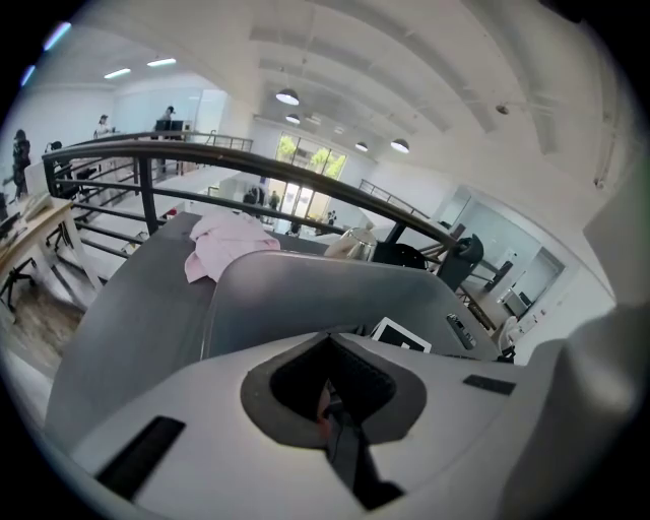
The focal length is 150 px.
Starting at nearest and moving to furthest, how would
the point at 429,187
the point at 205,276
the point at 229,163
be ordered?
the point at 205,276
the point at 229,163
the point at 429,187

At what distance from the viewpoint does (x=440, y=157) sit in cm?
342.9

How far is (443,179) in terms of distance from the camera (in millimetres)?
3450

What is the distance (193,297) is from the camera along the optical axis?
27.9 cm

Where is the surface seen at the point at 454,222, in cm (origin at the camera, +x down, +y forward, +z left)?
(-113.0, 418.5, -424.1)

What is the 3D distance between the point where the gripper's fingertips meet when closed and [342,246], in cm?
31.5

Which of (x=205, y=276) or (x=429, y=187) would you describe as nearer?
(x=205, y=276)

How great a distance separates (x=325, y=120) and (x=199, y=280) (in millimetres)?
6585

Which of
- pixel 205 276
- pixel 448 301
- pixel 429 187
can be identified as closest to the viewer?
pixel 448 301

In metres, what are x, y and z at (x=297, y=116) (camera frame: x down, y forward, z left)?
(-5.066, 4.304, 1.086)

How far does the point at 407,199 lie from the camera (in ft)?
15.255

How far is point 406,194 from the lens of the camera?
4.689 m

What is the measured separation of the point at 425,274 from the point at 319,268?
225 millimetres

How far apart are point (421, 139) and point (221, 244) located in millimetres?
6287

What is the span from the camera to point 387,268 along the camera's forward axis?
22.5 cm

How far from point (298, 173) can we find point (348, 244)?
1.312 feet

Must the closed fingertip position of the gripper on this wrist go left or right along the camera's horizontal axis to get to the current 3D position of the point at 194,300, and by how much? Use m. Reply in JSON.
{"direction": "left", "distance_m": 0.308}

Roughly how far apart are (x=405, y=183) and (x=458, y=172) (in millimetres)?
1905

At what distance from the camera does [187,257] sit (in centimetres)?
34.6

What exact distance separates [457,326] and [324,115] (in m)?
6.603

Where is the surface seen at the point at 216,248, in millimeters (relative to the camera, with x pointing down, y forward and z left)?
(-20, 321, 265)

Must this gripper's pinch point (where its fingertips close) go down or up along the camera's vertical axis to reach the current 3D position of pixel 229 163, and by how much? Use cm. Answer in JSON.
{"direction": "up", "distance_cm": 43.1}

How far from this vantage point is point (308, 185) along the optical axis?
2.081 feet

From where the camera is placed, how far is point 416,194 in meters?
4.327

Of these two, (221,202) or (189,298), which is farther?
(221,202)

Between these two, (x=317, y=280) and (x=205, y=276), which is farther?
(x=205, y=276)

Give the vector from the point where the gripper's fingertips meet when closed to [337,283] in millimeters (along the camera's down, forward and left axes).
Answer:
(-18, 86, -6)
